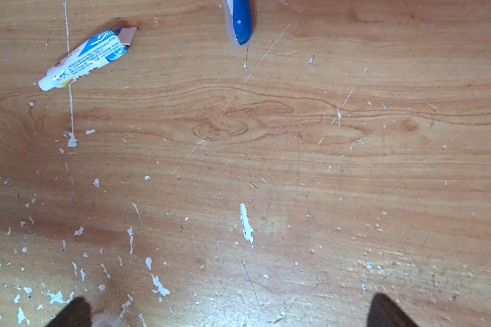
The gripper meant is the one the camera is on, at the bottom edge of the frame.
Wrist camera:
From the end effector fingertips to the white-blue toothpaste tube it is 0.24 m.
